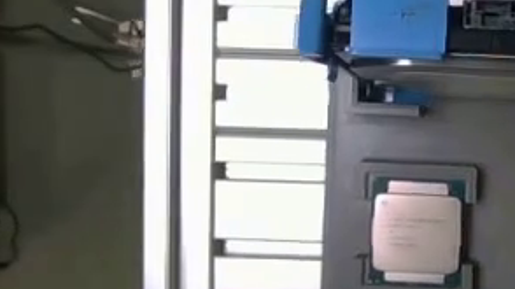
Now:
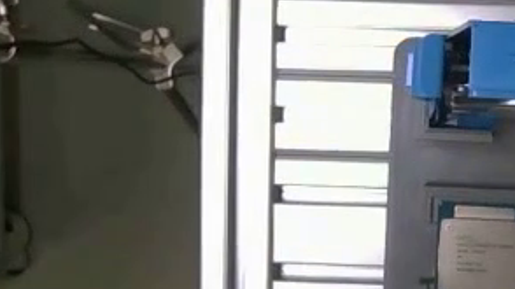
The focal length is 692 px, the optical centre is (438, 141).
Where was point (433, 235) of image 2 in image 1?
[368, 211]
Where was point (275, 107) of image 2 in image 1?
[217, 85]
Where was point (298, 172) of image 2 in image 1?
[240, 149]
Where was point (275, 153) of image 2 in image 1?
[217, 130]
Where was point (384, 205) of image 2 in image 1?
[323, 182]
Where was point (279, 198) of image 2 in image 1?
[222, 175]
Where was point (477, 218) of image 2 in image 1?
[410, 193]
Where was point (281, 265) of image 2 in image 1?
[223, 241]
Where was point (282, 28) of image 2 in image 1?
[225, 8]
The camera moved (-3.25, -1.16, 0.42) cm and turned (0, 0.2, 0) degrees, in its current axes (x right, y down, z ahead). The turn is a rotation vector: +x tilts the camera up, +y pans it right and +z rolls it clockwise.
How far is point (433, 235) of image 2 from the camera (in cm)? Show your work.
Same point in image 1: (368, 211)
Lens distortion: small
With the camera's turn undone = (368, 211) rotated by (0, -0.2, 0) degrees = (366, 211)
Parallax in x = 366 - 433 = -67 px
Pixels from centre = 366 - 438 = -72 px
Depth = (focal length × move right - pixels from centre × move ahead) / parallax = (692 × (-3.25) - (-72) × 0.42) / (-67) = (-2249 - (-30.24)) / (-67) = -2218.76 / (-67) = 33.1 cm
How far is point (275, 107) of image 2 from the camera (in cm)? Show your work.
Same point in image 1: (217, 85)
Lens distortion: small
With the camera's turn undone = (217, 85) rotated by (0, -0.2, 0) degrees = (214, 85)
Parallax in x = 214 - 275 = -61 px
Pixels from centre = 214 - 438 = -224 px
Depth = (focal length × move right - pixels from centre × move ahead) / parallax = (692 × (-3.25) - (-224) × 0.42) / (-61) = (-2249 - (-94.08)) / (-61) = -2154.92 / (-61) = 35.3 cm
